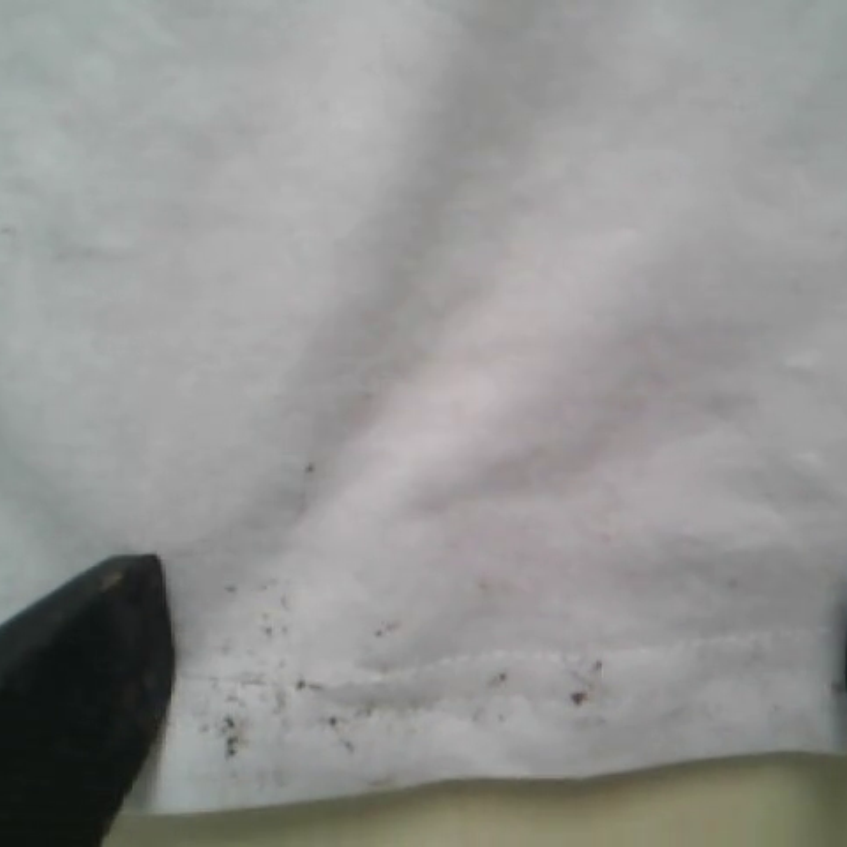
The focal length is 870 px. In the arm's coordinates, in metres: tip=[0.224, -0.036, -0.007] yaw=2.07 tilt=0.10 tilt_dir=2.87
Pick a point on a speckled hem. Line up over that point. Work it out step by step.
Speckled hem: pixel (473, 680)
Spot straight below the gripper: (515, 615)
Error right in the image ≈ -0.005 m
Error up in the image ≈ -0.007 m
Image right, in the arm's axes = (cos(yaw), sin(yaw)) = (cos(2.07), sin(2.07)) = (-0.479, 0.878)
Image up, in the arm's axes = (-sin(yaw), cos(yaw)) = (-0.878, -0.479)
Move = error right × image right + error up × image up = -0.005 × (-0.479, 0.878) + (-0.007) × (-0.878, -0.479) = (0.009, -0.001) m
Goal = tip + move = (0.224, -0.036) + (0.009, -0.001) = (0.233, -0.037) m
Length of the move = √(0.009² + (-0.001)²) = 0.009 m
Lined up before moving (within 0.02 m)? 0.009 < 0.02, so yes
